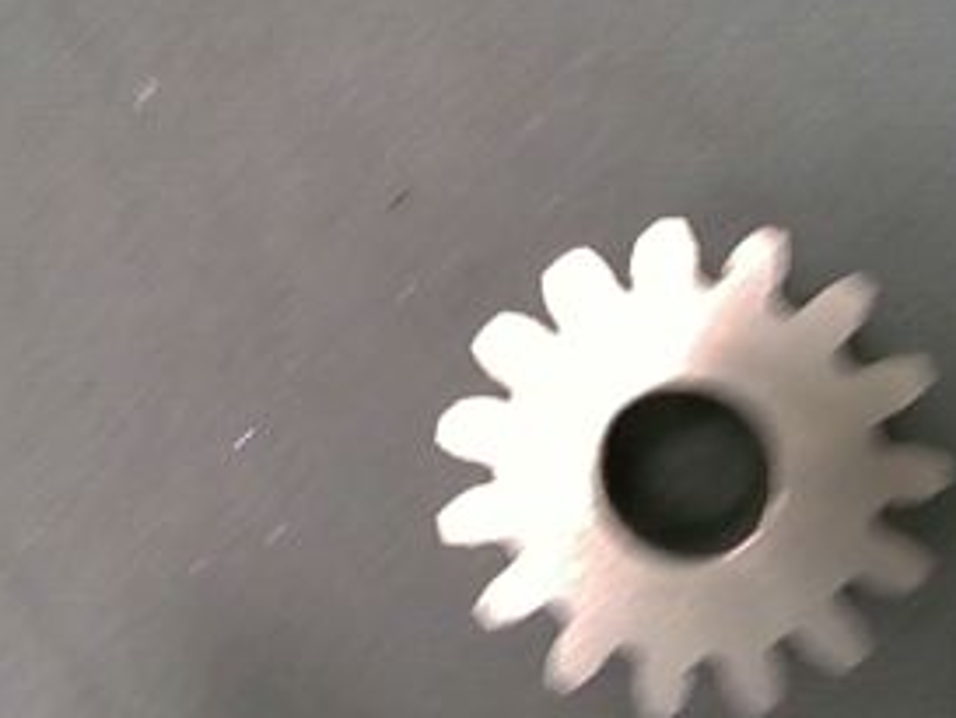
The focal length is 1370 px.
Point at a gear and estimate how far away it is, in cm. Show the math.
Pixel: (677, 362)
Endpoints: (560, 623), (857, 279)
Apparent size = √((857 - 560)² + (623 - 279)²) = 454 px
True size ≈ 3.7 cm
Depth = focal length · true size / apparent size = 1370 · 3.7 / 454 = 11.2 cm
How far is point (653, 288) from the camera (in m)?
0.115
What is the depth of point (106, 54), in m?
0.141
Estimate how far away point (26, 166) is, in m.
0.143
